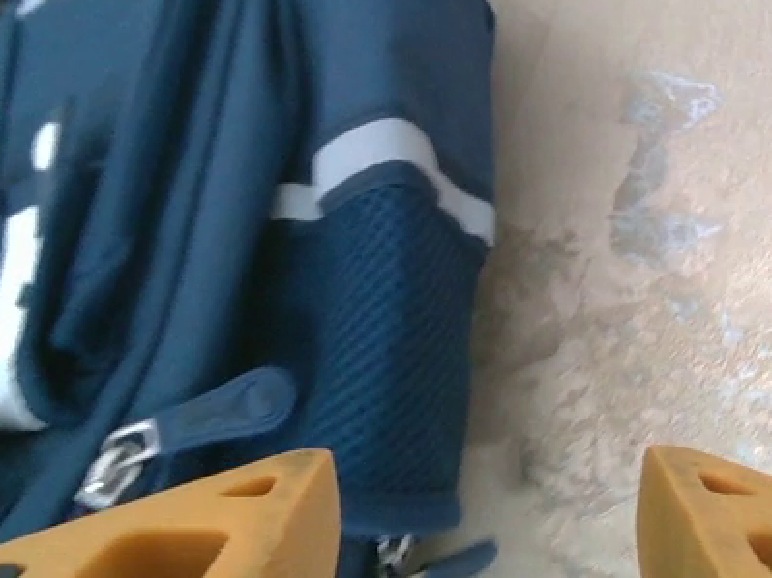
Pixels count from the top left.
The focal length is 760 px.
Report the distance the large navy-blue fabric backpack at column 258, row 138 lies ahead of the fingertips along the gripper's heading. (in meters) Tell me briefly.
0.109 metres from the fingertips.
With depth held fixed, what translation aligns the gripper with the large navy-blue fabric backpack at column 258, row 138 in meters? Tell me briefly.
Shift it 0.060 metres left and 0.007 metres up.
